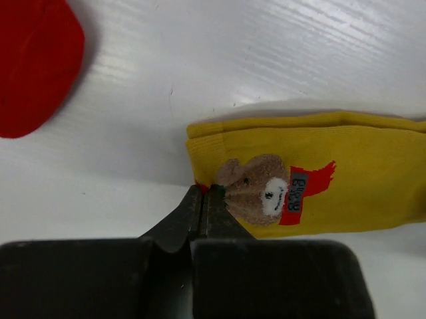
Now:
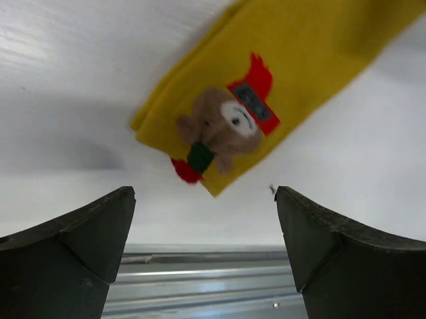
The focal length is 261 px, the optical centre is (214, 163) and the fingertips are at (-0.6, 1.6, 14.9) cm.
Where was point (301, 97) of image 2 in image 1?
[329, 217]
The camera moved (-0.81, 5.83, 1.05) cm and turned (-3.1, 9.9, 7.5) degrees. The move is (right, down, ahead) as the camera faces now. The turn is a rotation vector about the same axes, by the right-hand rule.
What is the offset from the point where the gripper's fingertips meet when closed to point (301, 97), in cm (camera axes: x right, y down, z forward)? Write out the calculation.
Same point in image 1: (329, 217)
Lens distortion: small
Corrected for the turn = (329, 217) rotated by (3.1, -9.9, -7.5) degrees = (283, 188)
Shift in y = 188 - 97 = 91 px
Pixels from centre = 188 - 163 = 25 px
Depth = (focal length · move down - pixels from centre · move ahead) / shift = (261 · 5.83 - 25 · 1.05) / 91 = (1521.63 - 26.25) / 91 = 1495.38 / 91 = 16.4 cm
Right of the camera = (x - centre x) · depth / focal length = (301 - 214) · 16.4 / 261 = 5.5 cm
Down from the camera = (y - centre y) · depth / focal length = (97 - 163) · 16.4 / 261 = -4.1 cm
Offset = (right, down, depth) - fingertips = (5.5, -4.1, 16.4) - (-0.6, 1.6, 14.9) = (6.1, -5.7, 1.5) cm
If I closed now, would that point be between the fingertips? no
